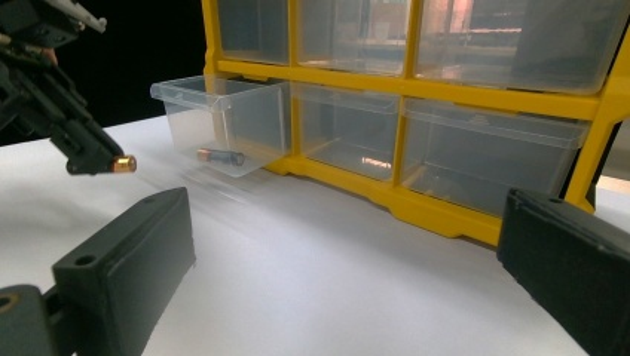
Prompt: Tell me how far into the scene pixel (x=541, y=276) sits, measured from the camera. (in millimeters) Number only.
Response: 80

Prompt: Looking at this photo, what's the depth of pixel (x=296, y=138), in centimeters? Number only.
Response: 34.7

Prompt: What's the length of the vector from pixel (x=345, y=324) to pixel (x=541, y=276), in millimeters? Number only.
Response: 130

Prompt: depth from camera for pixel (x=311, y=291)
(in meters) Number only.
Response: 0.212

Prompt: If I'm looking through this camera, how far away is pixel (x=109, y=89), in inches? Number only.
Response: 30.6

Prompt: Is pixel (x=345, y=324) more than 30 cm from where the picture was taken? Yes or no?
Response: no

